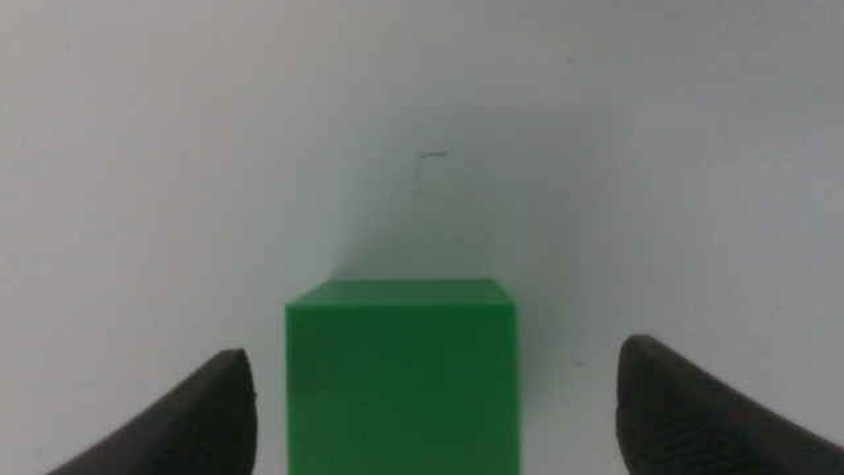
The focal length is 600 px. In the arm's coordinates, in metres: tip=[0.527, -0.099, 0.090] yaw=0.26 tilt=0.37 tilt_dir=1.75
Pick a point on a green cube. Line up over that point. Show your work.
Green cube: at (400, 372)
Spot straight below the gripper: (437, 372)
Error right in the picture ≈ -0.008 m
Error up in the picture ≈ 0.000 m
Picture right, in the arm's axes = (cos(yaw), sin(yaw)) = (cos(0.26), sin(0.26)) = (0.966, 0.257)
Picture up, in the arm's axes = (-sin(yaw), cos(yaw)) = (-0.257, 0.966)
Move = error right × picture right + error up × picture up = -0.008 × (0.966, 0.257) + 0.000 × (-0.257, 0.966) = (-0.008, -0.002) m
New position = tip + move = (0.527, -0.099) + (-0.008, -0.002) = (0.519, -0.101) m
Length of the move = √((-0.008)² + (-0.002)²) = 0.008 m
Already lined up (within 0.02 m)? 0.008 < 0.02, so yes
